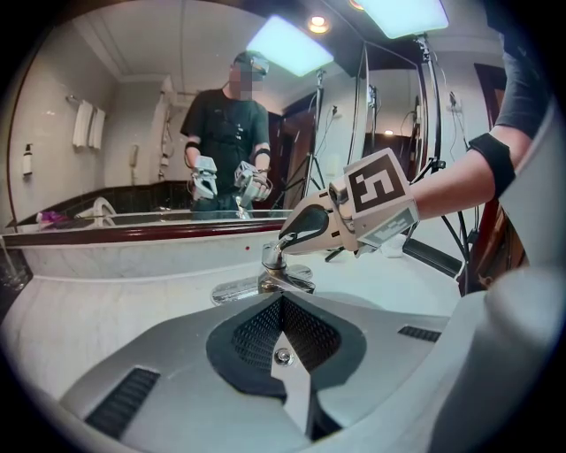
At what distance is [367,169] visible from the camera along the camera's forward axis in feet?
0.410

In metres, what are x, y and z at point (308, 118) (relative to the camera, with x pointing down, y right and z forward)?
(-1.277, 0.324, 1.329)

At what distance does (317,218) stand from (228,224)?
0.203 m

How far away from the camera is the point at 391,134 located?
60.5 cm

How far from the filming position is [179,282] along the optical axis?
0.818ft

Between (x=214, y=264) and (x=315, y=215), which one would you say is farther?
(x=214, y=264)

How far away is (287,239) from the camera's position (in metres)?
0.219

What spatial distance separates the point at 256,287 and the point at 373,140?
1041 mm

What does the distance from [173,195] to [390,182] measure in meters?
2.255

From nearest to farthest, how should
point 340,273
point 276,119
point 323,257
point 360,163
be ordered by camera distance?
point 360,163
point 340,273
point 323,257
point 276,119

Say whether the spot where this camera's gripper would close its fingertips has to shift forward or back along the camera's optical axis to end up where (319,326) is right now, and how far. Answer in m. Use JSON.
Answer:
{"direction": "back", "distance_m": 0.040}

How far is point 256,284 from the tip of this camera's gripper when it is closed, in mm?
222

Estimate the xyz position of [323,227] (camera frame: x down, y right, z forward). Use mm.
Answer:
(4, 60, 185)

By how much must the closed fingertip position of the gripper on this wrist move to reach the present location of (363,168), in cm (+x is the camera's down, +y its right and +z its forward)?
(-11.6, 8.5, 1.9)

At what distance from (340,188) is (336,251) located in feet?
1.082

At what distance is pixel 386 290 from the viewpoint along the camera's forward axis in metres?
0.320

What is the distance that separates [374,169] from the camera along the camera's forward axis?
0.386ft

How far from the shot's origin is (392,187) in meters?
0.100

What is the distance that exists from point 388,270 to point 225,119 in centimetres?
110.7

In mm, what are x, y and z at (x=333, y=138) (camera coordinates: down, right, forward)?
(-663, 405, 880)

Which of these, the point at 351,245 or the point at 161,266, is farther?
the point at 161,266

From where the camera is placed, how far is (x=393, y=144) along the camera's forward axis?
0.611 m

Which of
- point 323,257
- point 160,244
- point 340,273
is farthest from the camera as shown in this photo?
point 323,257

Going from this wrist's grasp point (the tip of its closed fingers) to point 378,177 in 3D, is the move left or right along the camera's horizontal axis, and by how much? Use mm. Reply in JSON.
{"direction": "right", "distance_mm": 90}

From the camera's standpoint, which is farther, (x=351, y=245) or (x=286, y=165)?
(x=286, y=165)

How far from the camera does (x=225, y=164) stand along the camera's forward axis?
726 mm

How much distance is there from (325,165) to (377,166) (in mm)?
959
